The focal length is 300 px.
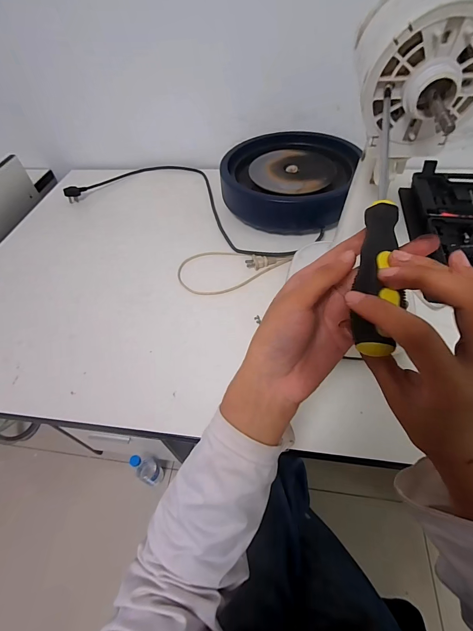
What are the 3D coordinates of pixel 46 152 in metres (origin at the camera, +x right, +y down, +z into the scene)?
(-0.551, -0.475, 0.882)

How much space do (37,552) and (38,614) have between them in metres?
0.21

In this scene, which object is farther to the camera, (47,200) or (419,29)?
(47,200)

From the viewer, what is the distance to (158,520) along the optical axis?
25.8 centimetres

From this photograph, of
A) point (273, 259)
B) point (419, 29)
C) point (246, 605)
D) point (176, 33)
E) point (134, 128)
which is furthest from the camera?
point (134, 128)

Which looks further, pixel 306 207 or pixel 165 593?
pixel 306 207

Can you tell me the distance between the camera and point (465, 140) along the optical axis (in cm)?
68.3

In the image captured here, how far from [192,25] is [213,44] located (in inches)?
2.35

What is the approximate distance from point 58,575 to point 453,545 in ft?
5.45

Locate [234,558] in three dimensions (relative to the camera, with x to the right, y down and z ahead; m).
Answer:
(-0.002, 0.207, 0.258)

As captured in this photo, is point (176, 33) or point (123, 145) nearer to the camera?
point (176, 33)

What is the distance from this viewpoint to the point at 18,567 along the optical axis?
1200 mm

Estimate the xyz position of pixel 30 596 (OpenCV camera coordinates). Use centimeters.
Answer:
(-81.6, 111.1, 119.9)

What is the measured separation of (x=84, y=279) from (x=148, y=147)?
0.47 metres

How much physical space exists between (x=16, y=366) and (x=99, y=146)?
660 millimetres

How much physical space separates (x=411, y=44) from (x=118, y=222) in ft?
2.04

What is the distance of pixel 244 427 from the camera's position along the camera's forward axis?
223 mm

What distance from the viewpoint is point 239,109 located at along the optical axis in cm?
76.5

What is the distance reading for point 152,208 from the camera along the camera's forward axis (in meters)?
0.72

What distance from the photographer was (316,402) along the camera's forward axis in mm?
385

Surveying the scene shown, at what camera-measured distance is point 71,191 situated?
0.72 metres

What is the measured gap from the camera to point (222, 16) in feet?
2.18

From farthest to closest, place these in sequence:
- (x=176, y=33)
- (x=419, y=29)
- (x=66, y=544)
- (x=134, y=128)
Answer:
(x=66, y=544) → (x=134, y=128) → (x=176, y=33) → (x=419, y=29)
